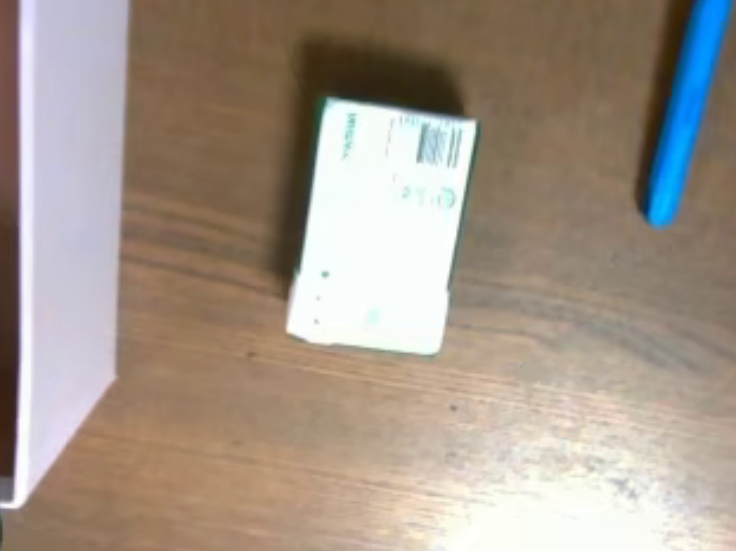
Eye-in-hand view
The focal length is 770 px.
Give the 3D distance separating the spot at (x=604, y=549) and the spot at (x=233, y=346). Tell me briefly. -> roughly 18.0 centimetres
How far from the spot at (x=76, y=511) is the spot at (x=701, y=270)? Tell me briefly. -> They're about 27.1 centimetres apart.
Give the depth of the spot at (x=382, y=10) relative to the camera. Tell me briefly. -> About 27.2 centimetres from the camera.
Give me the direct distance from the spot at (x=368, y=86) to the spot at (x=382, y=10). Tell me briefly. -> That's roughly 2.8 centimetres.
